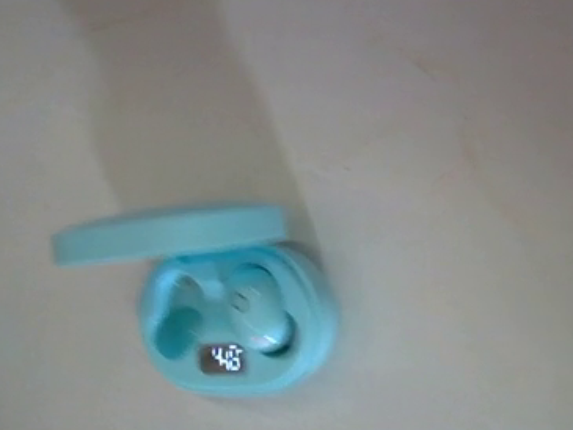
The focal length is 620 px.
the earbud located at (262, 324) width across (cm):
1.4
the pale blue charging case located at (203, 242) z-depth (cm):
13.2
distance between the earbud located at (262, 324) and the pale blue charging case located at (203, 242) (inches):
1.2
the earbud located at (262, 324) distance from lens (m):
0.152
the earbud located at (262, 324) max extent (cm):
2.2
